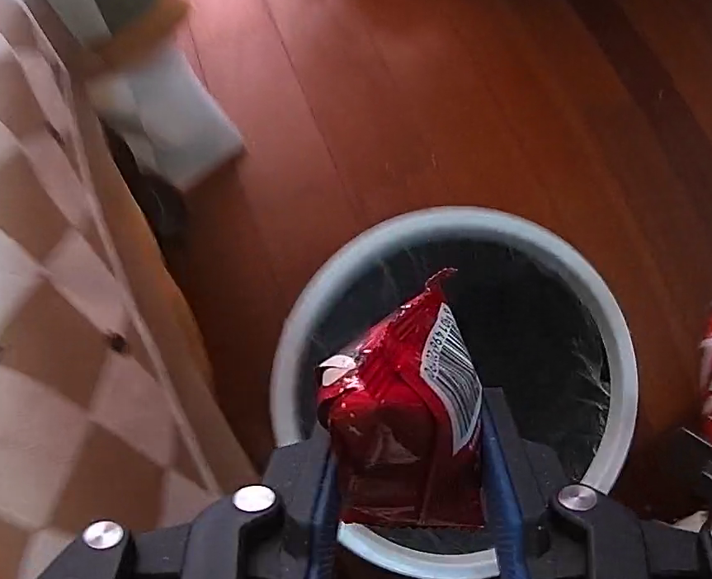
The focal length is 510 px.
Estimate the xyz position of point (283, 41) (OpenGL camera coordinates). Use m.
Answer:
(-0.110, 0.350, -0.659)

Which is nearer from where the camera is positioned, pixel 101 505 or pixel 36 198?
pixel 101 505

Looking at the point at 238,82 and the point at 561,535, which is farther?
the point at 238,82

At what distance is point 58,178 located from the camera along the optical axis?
0.21 meters

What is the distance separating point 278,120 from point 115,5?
0.33 m

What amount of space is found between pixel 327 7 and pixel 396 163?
0.928 feet

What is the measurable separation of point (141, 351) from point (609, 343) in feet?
0.99

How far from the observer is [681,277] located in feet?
2.06

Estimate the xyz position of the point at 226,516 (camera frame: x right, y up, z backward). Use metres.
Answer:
(-0.022, -0.037, -0.075)

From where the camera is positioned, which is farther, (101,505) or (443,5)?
(443,5)

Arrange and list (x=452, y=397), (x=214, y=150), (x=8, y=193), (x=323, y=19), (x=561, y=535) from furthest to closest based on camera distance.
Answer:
(x=323, y=19) → (x=214, y=150) → (x=8, y=193) → (x=452, y=397) → (x=561, y=535)

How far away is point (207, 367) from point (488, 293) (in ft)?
0.75

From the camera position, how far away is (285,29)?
0.66 metres

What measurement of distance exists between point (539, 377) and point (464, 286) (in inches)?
4.08

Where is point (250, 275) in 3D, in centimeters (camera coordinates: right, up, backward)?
(-12.5, 1.5, -59.1)

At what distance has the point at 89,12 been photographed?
11.82 inches

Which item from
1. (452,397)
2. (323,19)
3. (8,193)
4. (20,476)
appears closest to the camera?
(452,397)

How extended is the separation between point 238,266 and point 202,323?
7.9cm

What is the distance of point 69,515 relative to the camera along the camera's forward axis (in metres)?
0.14

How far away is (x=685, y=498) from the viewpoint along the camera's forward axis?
1.847 ft

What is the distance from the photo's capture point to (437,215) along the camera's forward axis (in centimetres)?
33.2

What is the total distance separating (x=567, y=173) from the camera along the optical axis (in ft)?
2.12

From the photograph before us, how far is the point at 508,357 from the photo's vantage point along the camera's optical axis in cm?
44.6
